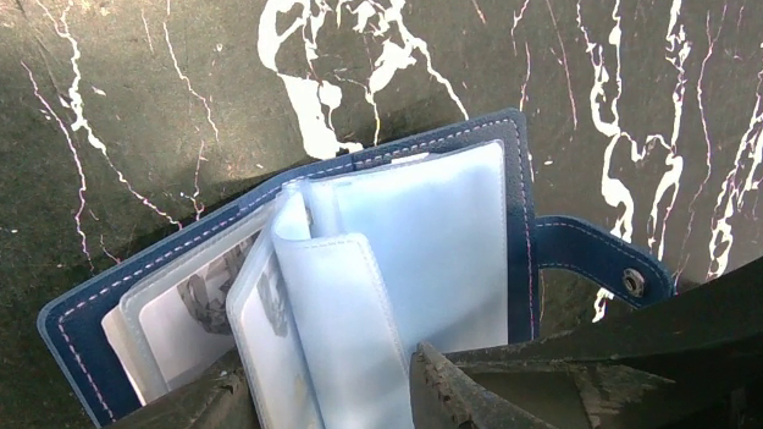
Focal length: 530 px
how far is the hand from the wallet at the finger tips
1.4 in.
